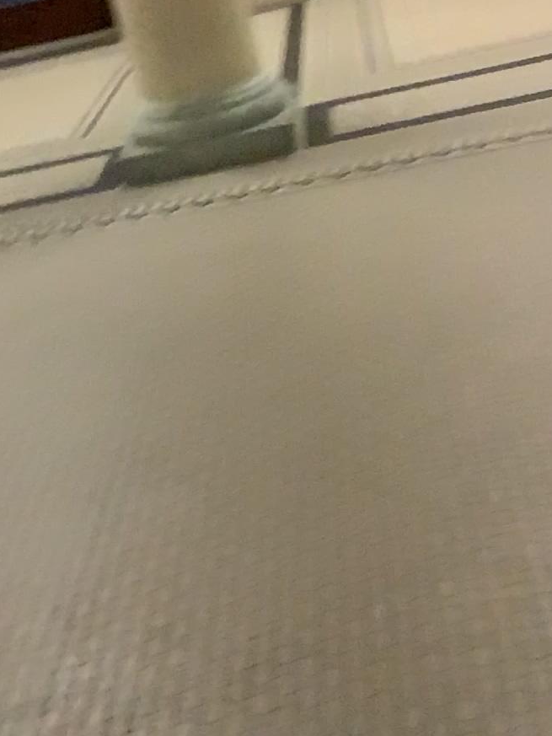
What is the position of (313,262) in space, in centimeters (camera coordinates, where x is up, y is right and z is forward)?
(32, 11, 408)

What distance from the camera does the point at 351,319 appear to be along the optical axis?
3.62 m

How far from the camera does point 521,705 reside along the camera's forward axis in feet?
6.85

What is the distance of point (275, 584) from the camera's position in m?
2.53

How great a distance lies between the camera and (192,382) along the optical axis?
348 centimetres

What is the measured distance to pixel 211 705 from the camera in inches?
88.7

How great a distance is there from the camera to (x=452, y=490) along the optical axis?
2.69 m

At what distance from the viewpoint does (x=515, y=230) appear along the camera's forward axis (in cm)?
390

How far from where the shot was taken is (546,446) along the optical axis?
276 centimetres

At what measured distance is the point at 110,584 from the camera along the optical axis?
2.67 meters

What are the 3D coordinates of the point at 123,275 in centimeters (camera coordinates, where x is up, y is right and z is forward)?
(30, -50, 439)
